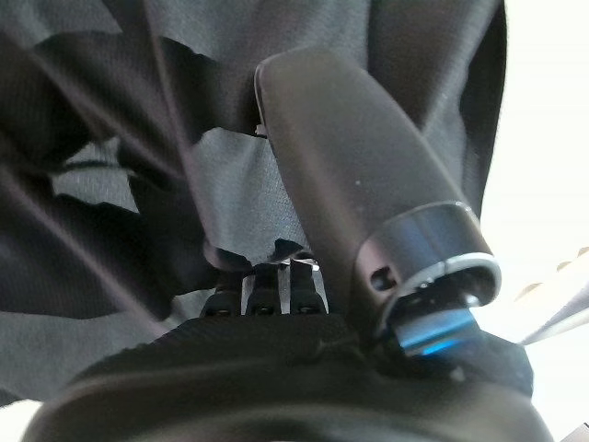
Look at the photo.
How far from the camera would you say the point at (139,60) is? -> The distance between the camera and the point at (139,60) comes out to 3.9 in.
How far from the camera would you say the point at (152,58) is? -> The distance between the camera and the point at (152,58) comes out to 3.9 in.
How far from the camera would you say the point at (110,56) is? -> The distance between the camera and the point at (110,56) comes out to 3.9 in.
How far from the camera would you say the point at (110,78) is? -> The distance between the camera and the point at (110,78) comes out to 4.0 in.
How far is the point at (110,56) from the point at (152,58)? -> The estimated distance from the point at (152,58) to the point at (110,56) is 0.6 in.
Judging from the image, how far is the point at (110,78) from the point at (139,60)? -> The straight-line distance between the point at (110,78) and the point at (139,60) is 0.5 in.
